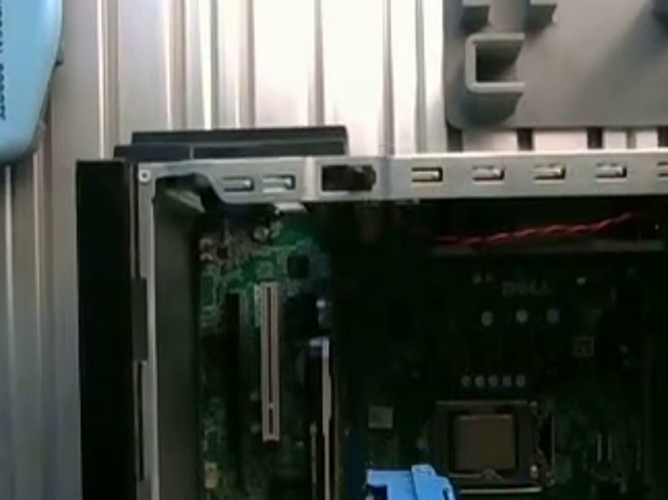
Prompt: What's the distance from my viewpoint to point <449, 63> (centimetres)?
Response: 46.9 centimetres

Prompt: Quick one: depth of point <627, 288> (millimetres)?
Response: 440 millimetres

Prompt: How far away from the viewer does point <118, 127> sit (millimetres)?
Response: 488 millimetres

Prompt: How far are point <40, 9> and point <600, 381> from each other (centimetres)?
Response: 36.2 centimetres

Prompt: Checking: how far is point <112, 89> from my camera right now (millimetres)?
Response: 491 millimetres

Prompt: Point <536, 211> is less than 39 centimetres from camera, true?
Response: Yep

